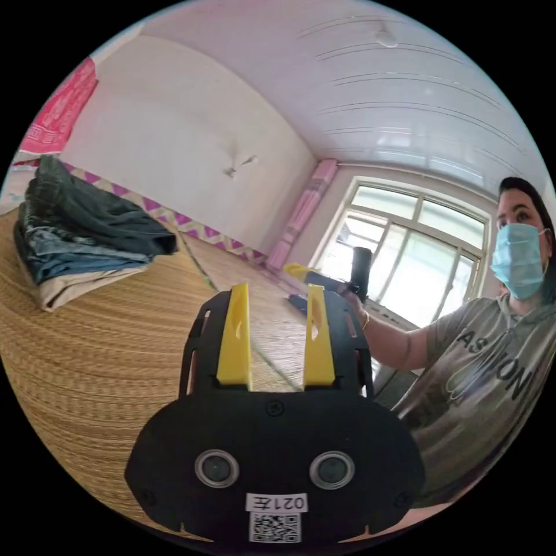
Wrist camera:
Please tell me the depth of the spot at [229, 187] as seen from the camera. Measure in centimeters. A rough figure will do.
The distance from the camera to the spot at [229, 187] is 218 cm.

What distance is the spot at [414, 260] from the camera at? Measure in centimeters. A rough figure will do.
The z-distance from the camera to the spot at [414, 260] is 191 cm.

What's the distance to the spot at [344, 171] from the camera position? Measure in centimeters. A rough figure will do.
The depth of the spot at [344, 171] is 265 cm.

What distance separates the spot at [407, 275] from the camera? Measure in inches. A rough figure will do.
The spot at [407, 275] has a depth from the camera of 76 in.

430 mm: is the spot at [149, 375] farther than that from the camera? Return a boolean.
False

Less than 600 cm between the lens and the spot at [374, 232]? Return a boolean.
True

